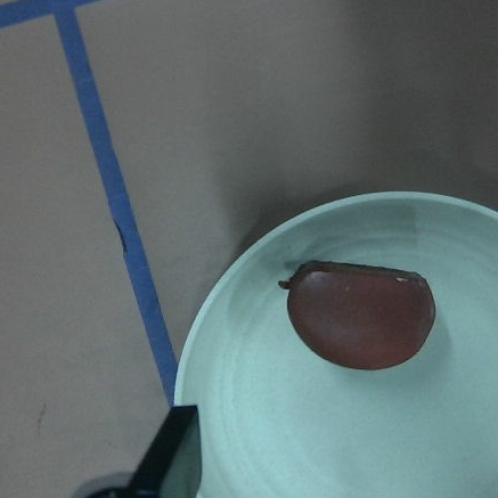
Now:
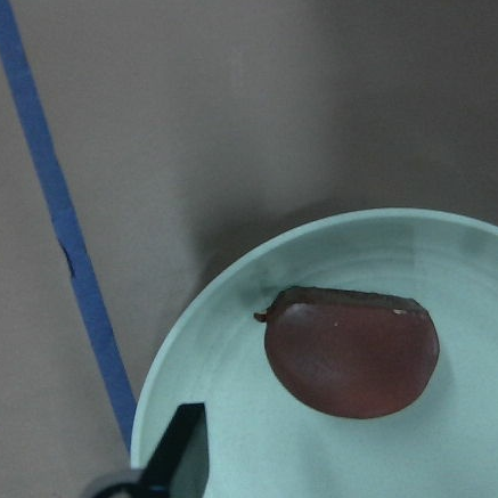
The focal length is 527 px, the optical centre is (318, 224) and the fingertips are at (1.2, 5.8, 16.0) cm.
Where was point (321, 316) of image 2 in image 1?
[335, 282]
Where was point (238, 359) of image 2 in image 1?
[265, 323]
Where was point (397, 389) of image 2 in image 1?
[399, 344]
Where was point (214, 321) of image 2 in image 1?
[244, 290]
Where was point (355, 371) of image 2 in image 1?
[364, 329]
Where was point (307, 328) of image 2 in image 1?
[323, 292]
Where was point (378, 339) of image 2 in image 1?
[383, 301]
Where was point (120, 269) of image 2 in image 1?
[165, 245]
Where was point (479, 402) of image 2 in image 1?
[474, 365]
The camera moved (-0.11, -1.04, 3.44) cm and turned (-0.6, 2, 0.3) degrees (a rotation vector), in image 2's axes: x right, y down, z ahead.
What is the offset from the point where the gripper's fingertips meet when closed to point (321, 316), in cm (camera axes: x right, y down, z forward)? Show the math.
Same point in image 1: (335, 282)
Lens distortion: small
Without the rotation = (335, 282) rotated by (0.6, -2, -0.3) degrees = (317, 276)
Shift in y = 276 − 316 = -40 px
Pixels from centre = 276 − 224 = 52 px
Depth = (focal length × move down − pixels from centre × move ahead) / shift = (527 × (-1.04) − 52 × 3.44) / (-40) = (-548.08 − 178.88) / (-40) = -726.96 / (-40) = 18.2 cm
Right of the camera = (x − centre x) × depth / focal length = (321 − 318) × 18.2 / 527 = 0.1 cm
Down from the camera = (y − centre y) × depth / focal length = (316 − 224) × 18.2 / 527 = 3.2 cm
Offset = (right, down, depth) − fingertips = (0.1, 3.2, 18.2) − (1.2, 5.8, 16.0) = (-1.1, -2.6, 2.2) cm
Is that point where the fingertips would close? no
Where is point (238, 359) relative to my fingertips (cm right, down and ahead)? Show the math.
Same point in image 1: (265, 323)
Lens distortion: small
Without the rotation = (265, 323) rotated by (0.6, -2, -0.3) degrees = (247, 318)
Shift in y = 318 − 359 = -41 px
Pixels from centre = 318 − 224 = 94 px
Depth = (focal length × move down − pixels from centre × move ahead) / shift = (527 × (-1.04) − 94 × 3.44) / (-41) = (-548.08 − 323.36) / (-41) = -871.44 / (-41) = 21.3 cm
Right of the camera = (x − centre x) × depth / focal length = (238 − 318) × 21.3 / 527 = -3.2 cm
Down from the camera = (y − centre y) × depth / focal length = (359 − 224) × 21.3 / 527 = 5.5 cm
Offset = (right, down, depth) − fingertips = (-3.2, 5.5, 21.3) − (1.2, 5.8, 16.0) = (-4.4, -0.3, 5.3) cm
Is that point where the fingertips would close? no
